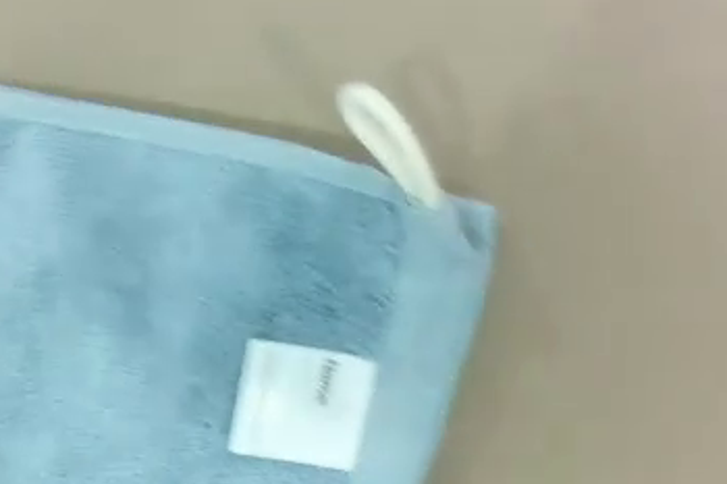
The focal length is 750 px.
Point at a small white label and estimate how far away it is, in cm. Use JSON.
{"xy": [304, 397], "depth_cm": 20.4}
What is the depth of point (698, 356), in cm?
19.1
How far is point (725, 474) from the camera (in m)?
0.193
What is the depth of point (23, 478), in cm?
21.6
